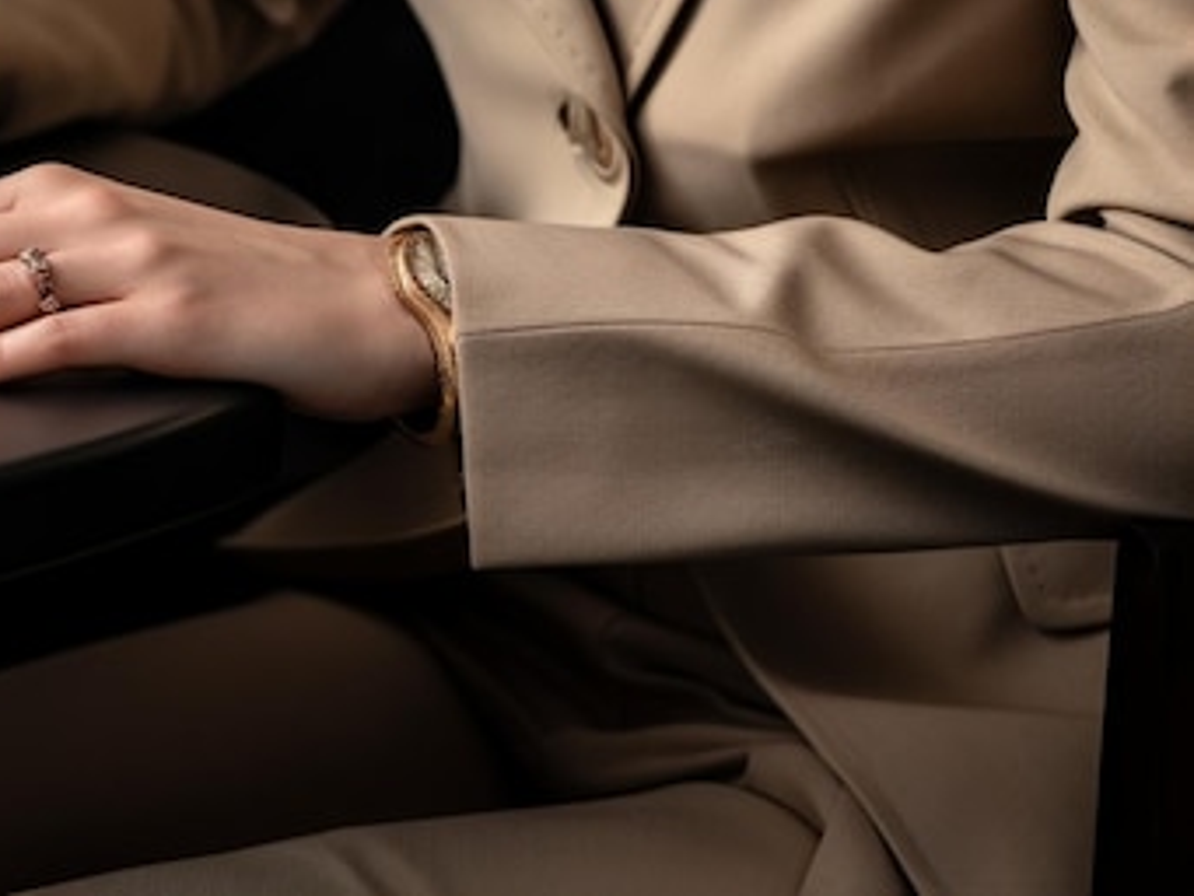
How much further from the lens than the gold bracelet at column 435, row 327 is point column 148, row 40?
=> around 0.38 m
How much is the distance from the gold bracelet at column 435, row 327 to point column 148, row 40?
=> around 0.40 m
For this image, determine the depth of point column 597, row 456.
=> around 1.42 m
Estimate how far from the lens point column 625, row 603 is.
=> around 1.64 m
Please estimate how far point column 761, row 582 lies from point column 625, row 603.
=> around 0.08 m
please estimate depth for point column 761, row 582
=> around 1.57 m
